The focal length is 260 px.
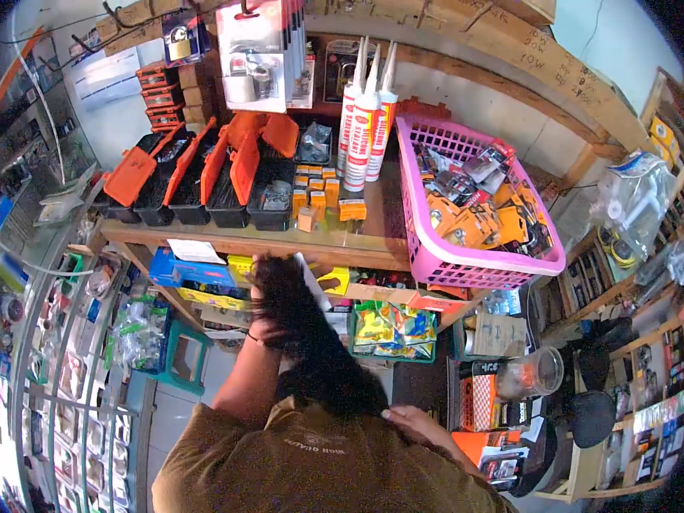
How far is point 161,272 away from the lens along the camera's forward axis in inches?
24.88

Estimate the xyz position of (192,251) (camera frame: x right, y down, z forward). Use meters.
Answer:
(-0.316, -0.012, 0.492)

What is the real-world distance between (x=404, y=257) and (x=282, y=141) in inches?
13.74

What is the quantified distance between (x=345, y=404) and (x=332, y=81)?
71.8 cm

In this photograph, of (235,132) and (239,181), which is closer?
(239,181)

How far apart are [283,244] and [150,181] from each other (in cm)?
34.7

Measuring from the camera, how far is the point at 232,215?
1.495 feet

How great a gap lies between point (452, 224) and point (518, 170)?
24.3 cm

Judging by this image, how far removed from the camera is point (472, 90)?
0.536 meters

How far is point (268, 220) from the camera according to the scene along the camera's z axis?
18.38 inches

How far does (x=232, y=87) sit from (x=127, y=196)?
38.9 cm

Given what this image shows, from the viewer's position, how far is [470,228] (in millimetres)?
476

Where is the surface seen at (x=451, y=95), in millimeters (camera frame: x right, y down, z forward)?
(303, -432, 569)

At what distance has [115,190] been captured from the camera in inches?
14.29

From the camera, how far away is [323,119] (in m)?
0.591

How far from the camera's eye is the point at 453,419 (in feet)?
2.346

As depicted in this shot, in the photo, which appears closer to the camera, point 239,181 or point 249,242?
point 239,181

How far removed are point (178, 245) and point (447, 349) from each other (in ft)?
2.932

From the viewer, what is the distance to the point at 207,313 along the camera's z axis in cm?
90.1

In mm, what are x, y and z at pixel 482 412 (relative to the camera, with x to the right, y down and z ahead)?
(460, 493, 644)
